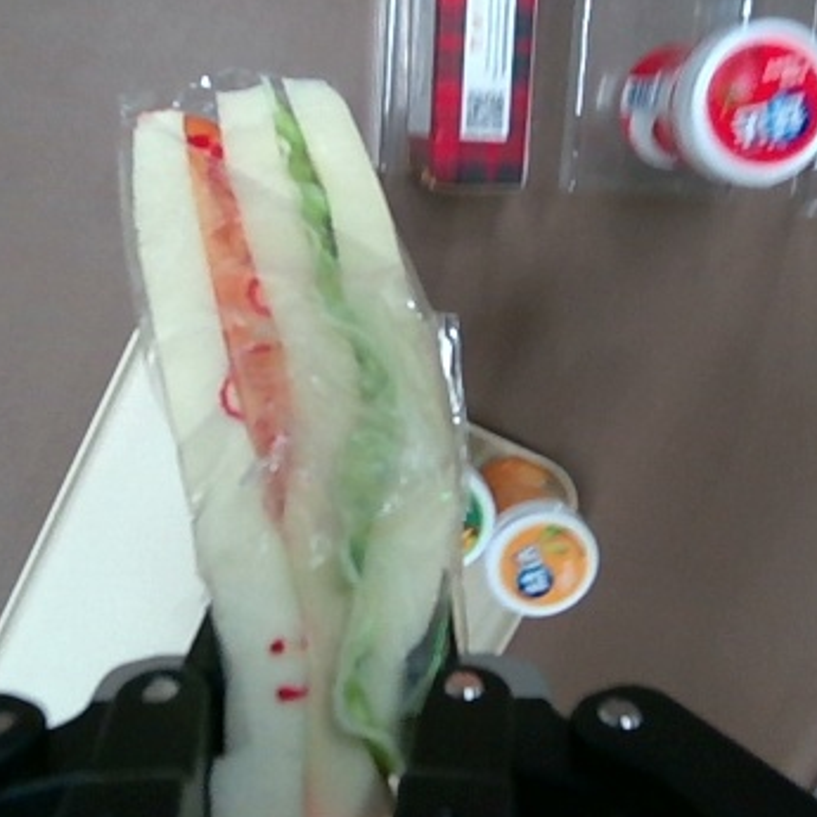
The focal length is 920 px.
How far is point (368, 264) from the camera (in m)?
0.155
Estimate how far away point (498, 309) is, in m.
0.496
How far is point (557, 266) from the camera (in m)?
0.494
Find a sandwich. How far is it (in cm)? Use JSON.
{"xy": [290, 330], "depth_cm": 14.3}
